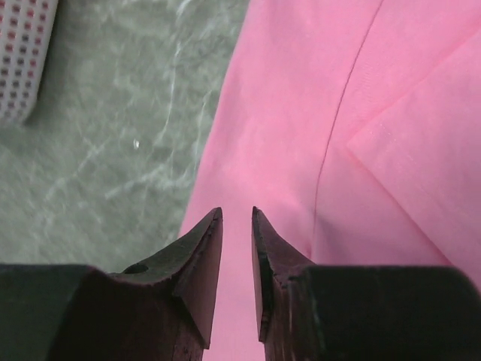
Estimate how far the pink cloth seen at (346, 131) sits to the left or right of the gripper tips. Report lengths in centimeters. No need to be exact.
6 centimetres to the right
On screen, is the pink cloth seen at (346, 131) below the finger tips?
no
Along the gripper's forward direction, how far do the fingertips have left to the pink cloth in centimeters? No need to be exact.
5 centimetres
